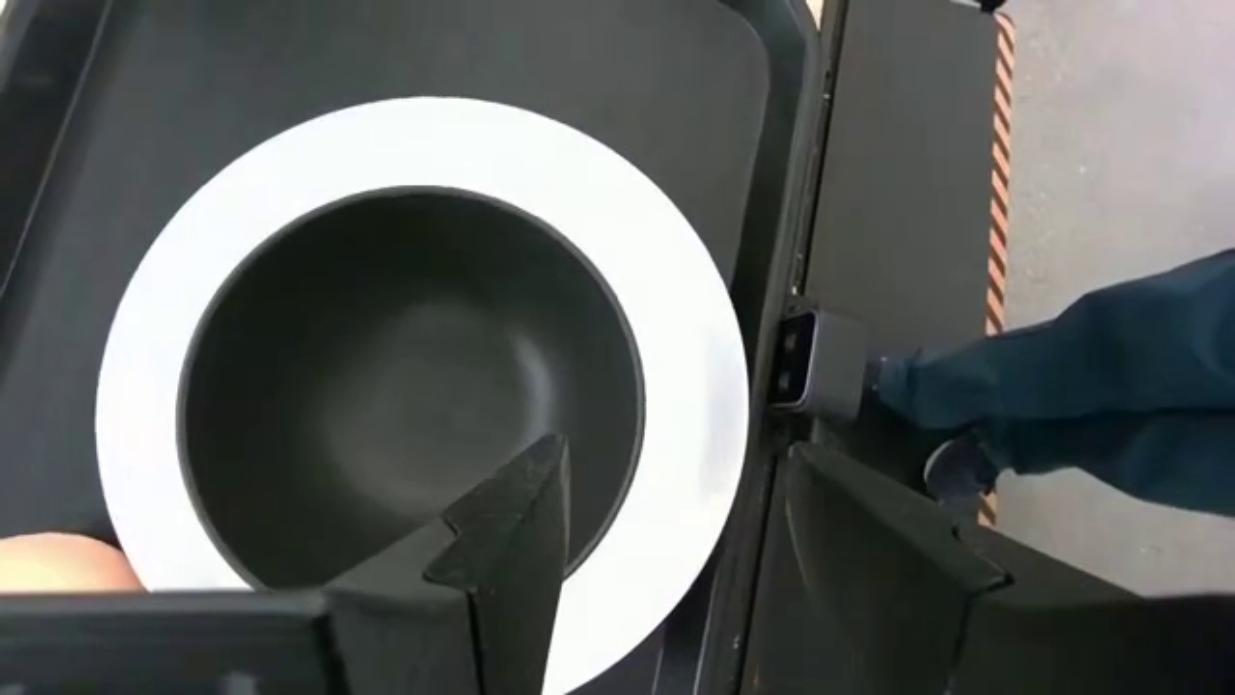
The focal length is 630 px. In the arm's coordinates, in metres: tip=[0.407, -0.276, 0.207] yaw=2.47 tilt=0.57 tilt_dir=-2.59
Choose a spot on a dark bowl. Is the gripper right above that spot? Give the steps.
Dark bowl: at (404, 387)
Going straight down, the gripper lands at: (558, 470)
Gap right in the image ≈ -0.069 m
Gap up in the image ≈ 0.034 m
Image right, in the arm's axes = (cos(yaw), sin(yaw)) = (cos(2.47), sin(2.47)) = (-0.783, 0.622)
Image up, in the arm's axes = (-sin(yaw), cos(yaw)) = (-0.622, -0.783)
Move = gap right * image right + gap up * image up = -0.069 * (-0.783, 0.622) + 0.034 * (-0.622, -0.783) = (0.033, -0.070) m
Goal = tip + move = (0.407, -0.276) + (0.033, -0.070) = (0.440, -0.346) m
Distance to move = sqrt(0.033^2 + (-0.070)^2) = 0.077 m
Lined up (within 0.02 m)? 0.077 >= 0.02, so no
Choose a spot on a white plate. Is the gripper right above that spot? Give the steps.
White plate: at (697, 331)
Going straight down, the gripper lands at: (558, 470)
Gap right in the image ≈ 0.058 m
Gap up in the image ≈ 0.062 m
Image right, in the arm's axes = (cos(yaw), sin(yaw)) = (cos(2.47), sin(2.47)) = (-0.783, 0.622)
Image up, in the arm's axes = (-sin(yaw), cos(yaw)) = (-0.622, -0.783)
Move = gap right * image right + gap up * image up = 0.058 * (-0.783, 0.622) + 0.062 * (-0.622, -0.783) = (-0.084, -0.012) m
Goal = tip + move = (0.407, -0.276) + (-0.084, -0.012) = (0.323, -0.288) m
Distance to move = sqrt((-0.084)^2 + (-0.012)^2) = 0.085 m
Lined up (within 0.02 m)? 0.085 >= 0.02, so no
